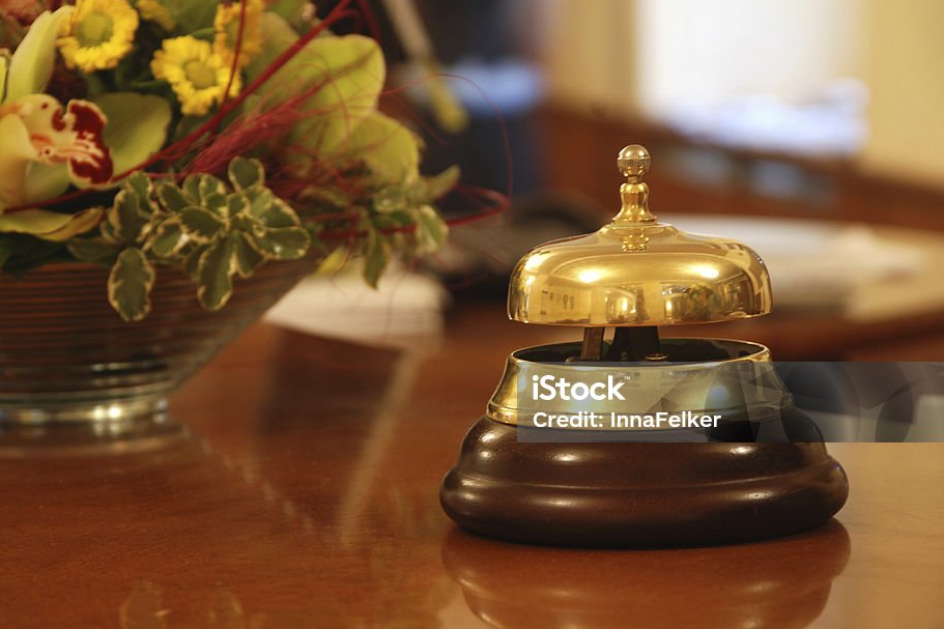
Question: need width of the service bell
[cm]
Answer: roughly 10.0 centimetres

Question: How long is the wooden bell base physically? [cm]
Answer: roughly 10.3 centimetres

Question: What's the real length of the brass bell dome, longest dimension? [cm]
Answer: roughly 6.5 centimetres

Question: So how far away from us is the service bell in this picture? [cm]
Answer: roughly 54.0 centimetres

Question: At what distance from the camera does the wooden bell base appear? [cm]
Answer: roughly 53.3 centimetres

